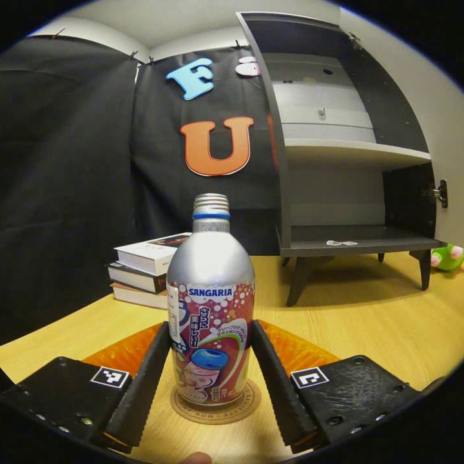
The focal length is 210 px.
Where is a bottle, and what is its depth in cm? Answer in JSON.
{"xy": [210, 303], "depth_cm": 10.7}
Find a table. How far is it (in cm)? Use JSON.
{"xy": [373, 322], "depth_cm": 23.7}
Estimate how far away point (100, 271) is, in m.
0.68
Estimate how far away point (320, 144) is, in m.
0.26
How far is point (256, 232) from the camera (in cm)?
70.6
